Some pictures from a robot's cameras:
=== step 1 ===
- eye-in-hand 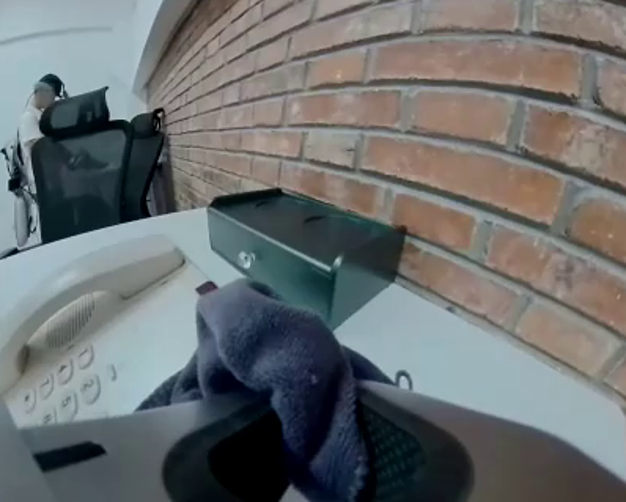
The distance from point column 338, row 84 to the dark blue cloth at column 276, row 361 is 36.4 centimeters.
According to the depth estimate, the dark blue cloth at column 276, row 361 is 7.6 centimeters from the camera.
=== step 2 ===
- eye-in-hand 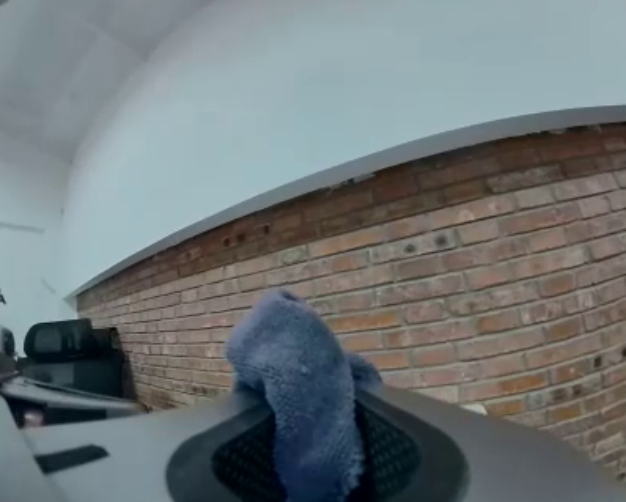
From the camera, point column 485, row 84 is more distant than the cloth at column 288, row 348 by 36.4 centimeters.
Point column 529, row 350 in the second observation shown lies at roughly 44.8 centimeters from the camera.
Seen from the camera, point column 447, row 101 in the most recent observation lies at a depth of 48.1 centimeters.
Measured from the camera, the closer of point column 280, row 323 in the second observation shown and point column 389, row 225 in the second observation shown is point column 280, row 323 in the second observation shown.
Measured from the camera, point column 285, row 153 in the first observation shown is 43.3 centimeters away.
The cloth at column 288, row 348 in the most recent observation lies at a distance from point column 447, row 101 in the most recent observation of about 65.9 centimeters.
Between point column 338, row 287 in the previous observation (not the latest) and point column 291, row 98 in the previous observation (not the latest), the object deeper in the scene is point column 291, row 98 in the previous observation (not the latest).
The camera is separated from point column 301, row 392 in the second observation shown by 7.2 centimeters.
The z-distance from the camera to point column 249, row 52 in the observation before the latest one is 45.2 centimeters.
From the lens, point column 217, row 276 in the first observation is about 30.4 centimeters away.
